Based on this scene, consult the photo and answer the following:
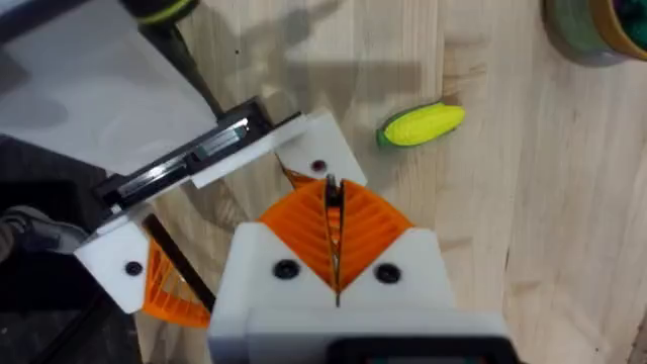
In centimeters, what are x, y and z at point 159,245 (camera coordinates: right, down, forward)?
(-10.5, 4.3, 23.0)

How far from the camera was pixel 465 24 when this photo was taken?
37.0 centimetres

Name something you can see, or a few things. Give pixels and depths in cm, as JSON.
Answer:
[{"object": "yellow vegetable", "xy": [423, 123], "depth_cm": 36.6}, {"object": "bucket", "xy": [592, 24], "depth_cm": 30.6}, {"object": "white holder", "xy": [315, 153], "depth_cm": 22.2}]

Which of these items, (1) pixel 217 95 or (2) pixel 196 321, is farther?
(1) pixel 217 95

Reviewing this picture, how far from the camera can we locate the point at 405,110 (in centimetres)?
38.9

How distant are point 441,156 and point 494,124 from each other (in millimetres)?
65

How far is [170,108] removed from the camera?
0.545 ft

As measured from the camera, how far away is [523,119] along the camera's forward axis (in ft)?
1.305

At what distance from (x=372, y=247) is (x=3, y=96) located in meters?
0.139

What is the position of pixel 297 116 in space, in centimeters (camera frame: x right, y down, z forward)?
(-1.7, -3.3, 20.6)

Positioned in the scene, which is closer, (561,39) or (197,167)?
(197,167)

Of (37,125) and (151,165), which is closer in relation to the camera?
(37,125)

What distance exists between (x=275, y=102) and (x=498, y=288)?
34.5 centimetres

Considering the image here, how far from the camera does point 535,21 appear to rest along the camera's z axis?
14.65 inches

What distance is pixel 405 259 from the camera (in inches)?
5.80

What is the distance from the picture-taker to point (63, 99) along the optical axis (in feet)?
0.418

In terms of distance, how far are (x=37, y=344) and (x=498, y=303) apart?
5.665 ft

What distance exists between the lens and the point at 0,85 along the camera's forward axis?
111mm
